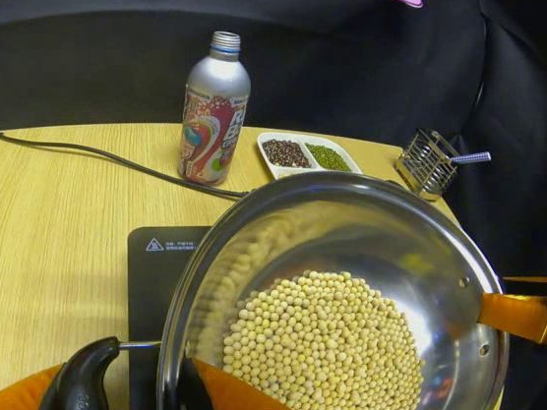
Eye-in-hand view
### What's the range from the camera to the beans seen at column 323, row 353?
approx. 17.7 cm

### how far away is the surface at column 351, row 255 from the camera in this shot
approx. 22.6 cm

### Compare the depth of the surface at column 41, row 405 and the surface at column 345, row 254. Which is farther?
the surface at column 345, row 254

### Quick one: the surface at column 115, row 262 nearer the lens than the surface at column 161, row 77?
yes

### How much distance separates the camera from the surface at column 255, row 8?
approx. 42.5 cm

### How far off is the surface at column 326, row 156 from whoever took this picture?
approx. 42.3 cm

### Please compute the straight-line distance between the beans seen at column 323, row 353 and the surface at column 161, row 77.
approx. 46.8 cm

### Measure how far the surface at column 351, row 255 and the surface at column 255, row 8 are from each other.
approx. 44.4 cm

